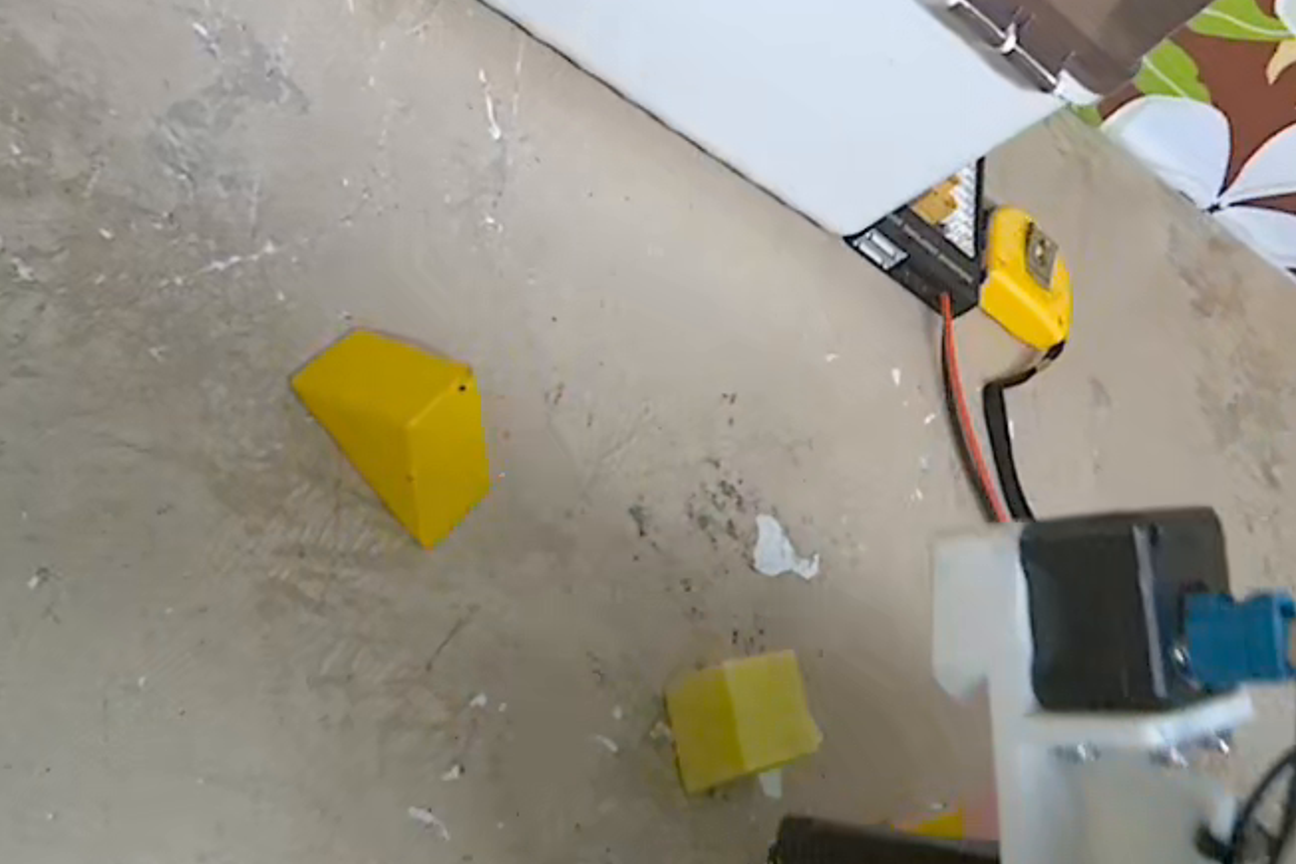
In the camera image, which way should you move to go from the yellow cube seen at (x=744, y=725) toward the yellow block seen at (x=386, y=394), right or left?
left
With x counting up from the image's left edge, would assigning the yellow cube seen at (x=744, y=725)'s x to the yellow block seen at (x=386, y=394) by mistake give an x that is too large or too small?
too large
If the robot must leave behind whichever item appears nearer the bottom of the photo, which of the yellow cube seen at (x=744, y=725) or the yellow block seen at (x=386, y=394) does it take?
the yellow block
